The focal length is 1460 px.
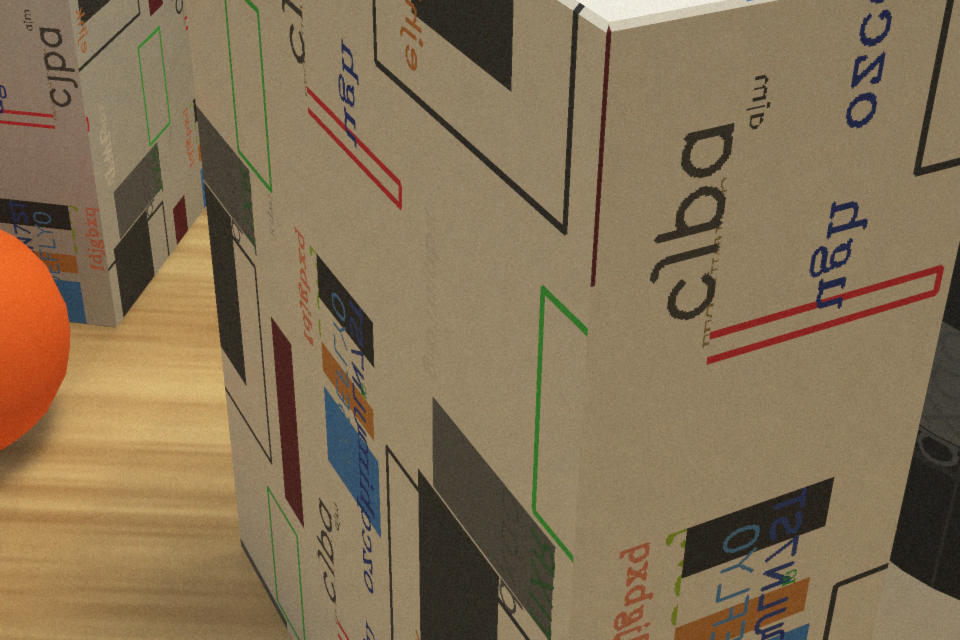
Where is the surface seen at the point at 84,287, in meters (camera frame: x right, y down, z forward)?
(-0.127, -0.010, 0.470)

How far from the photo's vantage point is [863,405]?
0.209m

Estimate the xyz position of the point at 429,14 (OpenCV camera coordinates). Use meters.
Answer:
(-0.007, -0.041, 0.195)

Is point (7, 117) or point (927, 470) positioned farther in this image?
point (7, 117)

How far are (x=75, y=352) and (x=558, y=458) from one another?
30.6 centimetres

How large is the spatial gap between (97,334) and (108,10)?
0.341 ft

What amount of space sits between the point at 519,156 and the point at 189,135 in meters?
0.359

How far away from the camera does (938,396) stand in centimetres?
30.1

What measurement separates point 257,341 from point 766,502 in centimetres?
14.4

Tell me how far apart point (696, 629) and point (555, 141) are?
0.084 metres

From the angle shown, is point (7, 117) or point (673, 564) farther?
point (7, 117)

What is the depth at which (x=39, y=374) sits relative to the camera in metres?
0.398

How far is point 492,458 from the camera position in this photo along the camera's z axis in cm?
21.3

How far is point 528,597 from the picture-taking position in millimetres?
214

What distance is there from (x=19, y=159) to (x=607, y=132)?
327mm

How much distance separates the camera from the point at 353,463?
27.7 cm

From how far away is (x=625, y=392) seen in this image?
0.184 metres

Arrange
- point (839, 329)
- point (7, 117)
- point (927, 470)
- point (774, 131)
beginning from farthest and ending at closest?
point (7, 117) > point (927, 470) > point (839, 329) > point (774, 131)

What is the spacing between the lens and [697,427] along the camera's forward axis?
0.637 ft

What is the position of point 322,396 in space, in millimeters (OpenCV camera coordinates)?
(-31, 15, 285)

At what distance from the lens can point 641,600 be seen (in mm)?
207

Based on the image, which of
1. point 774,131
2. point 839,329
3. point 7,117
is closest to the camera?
point 774,131
